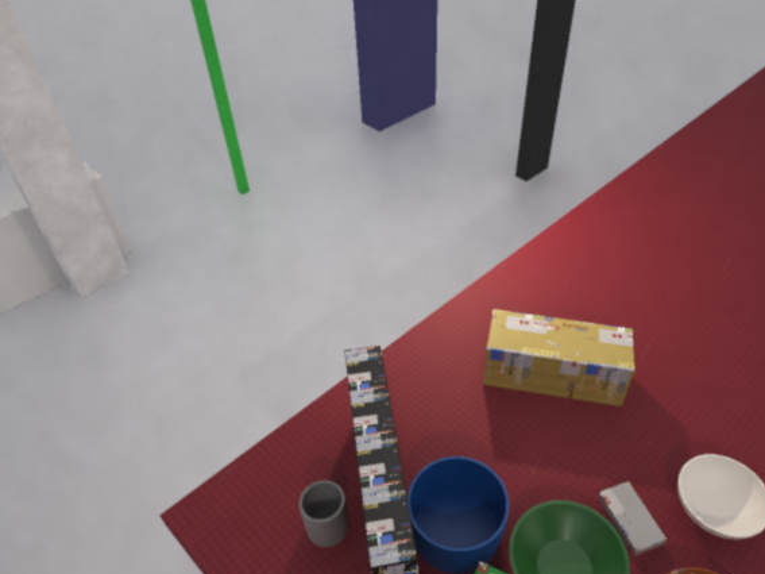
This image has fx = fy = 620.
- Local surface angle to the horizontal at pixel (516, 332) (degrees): 0
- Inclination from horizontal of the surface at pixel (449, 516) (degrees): 0
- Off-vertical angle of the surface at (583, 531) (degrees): 48
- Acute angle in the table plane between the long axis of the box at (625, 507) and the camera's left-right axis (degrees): 73
